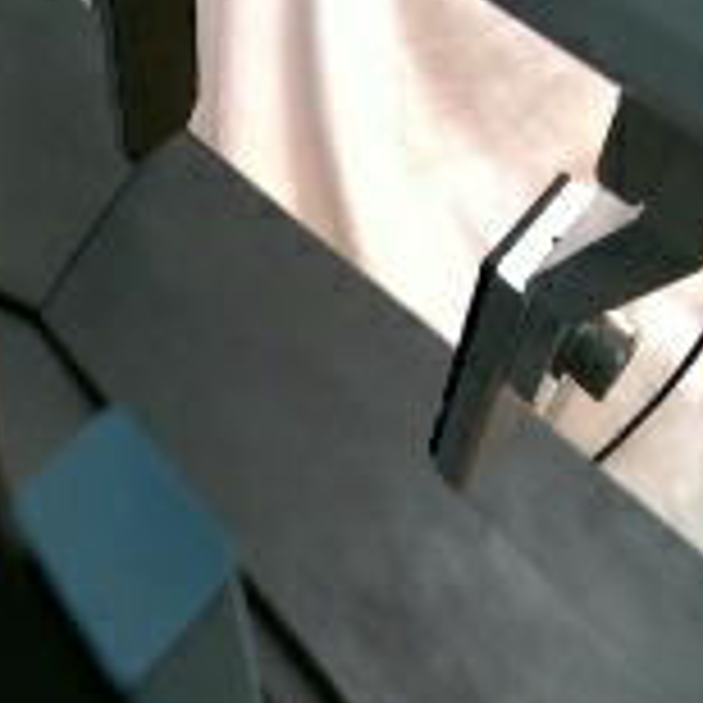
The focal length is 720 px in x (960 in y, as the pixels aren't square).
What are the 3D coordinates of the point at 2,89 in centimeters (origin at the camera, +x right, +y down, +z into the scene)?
(-23.3, -13.3, 45.7)

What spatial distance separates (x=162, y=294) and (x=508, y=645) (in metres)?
0.282

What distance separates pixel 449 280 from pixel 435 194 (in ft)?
0.215

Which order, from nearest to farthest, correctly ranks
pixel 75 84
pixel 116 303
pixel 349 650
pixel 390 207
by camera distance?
pixel 349 650 → pixel 116 303 → pixel 75 84 → pixel 390 207

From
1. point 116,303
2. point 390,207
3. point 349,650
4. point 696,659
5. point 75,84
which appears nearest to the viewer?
point 349,650

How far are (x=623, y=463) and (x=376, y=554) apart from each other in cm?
22.8

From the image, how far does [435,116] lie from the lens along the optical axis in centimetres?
65.8

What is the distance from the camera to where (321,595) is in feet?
1.194

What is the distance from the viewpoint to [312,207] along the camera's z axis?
0.662 m

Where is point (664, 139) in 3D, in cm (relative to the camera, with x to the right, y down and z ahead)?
(4.1, -2.1, 10.4)

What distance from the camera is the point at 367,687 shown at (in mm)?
339

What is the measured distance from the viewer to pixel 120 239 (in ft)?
1.714

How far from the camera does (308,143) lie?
68.4 cm

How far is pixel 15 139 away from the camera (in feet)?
1.523

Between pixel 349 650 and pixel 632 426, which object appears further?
pixel 632 426

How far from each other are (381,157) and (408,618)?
0.377 m

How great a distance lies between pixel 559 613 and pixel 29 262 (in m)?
0.366

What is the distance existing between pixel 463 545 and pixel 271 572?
0.105 metres

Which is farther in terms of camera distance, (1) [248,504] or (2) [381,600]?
(1) [248,504]

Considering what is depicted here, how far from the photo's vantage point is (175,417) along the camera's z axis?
42.3 cm

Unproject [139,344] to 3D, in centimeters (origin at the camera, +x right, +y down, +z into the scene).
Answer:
(-13.9, -0.4, 45.7)

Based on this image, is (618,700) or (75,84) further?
(75,84)

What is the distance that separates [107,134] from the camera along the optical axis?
55.3cm
